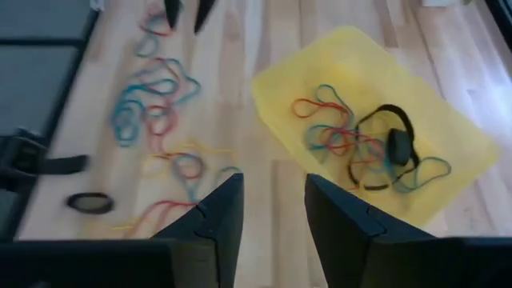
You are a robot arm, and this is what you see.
In the end effector's frame, what displacement reaches the shallow translucent yellow plastic bin @ <344, 62> in cm? Number only. Count right and down and forward as positive.
Answer:
(+13.4, -2.8, +35.0)
